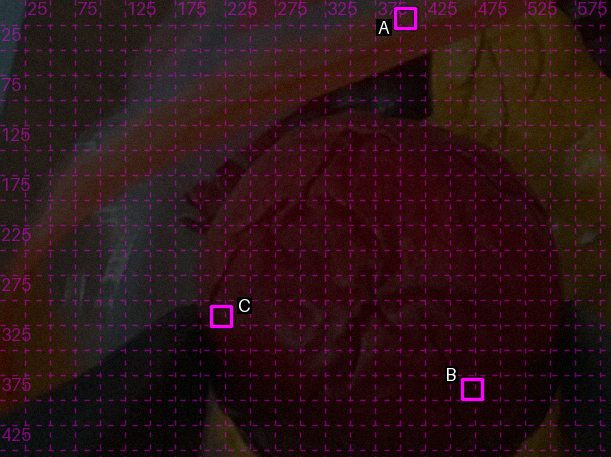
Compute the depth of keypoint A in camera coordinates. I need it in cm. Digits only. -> 11
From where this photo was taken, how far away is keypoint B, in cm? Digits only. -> 12
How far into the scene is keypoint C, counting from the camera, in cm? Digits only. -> 13
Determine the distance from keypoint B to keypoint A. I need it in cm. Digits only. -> 5
